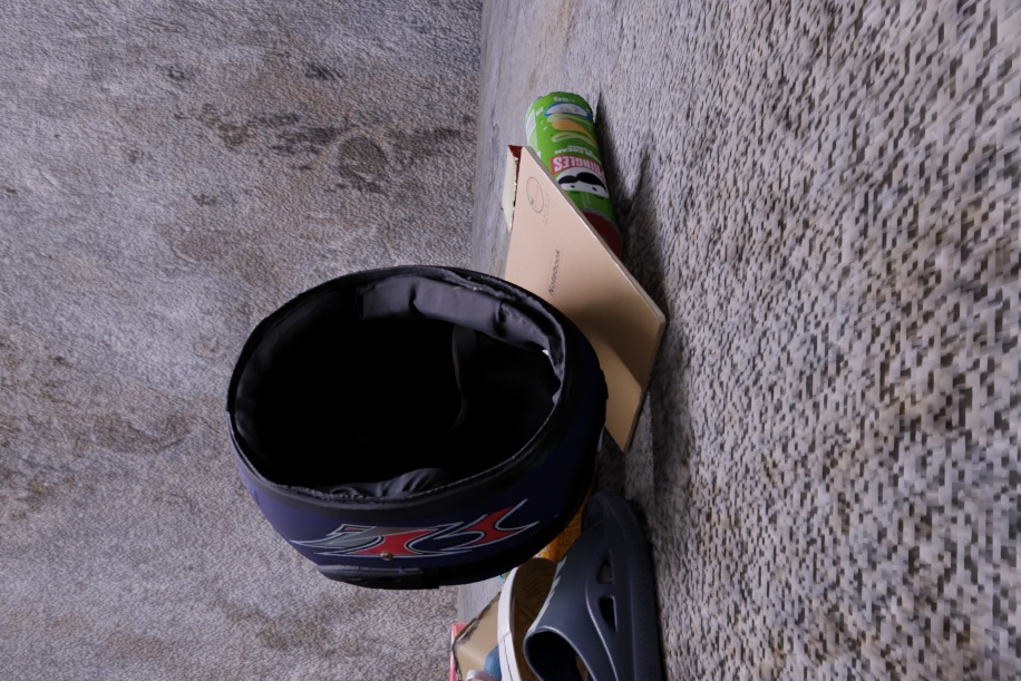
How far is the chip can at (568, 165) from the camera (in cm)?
93.2
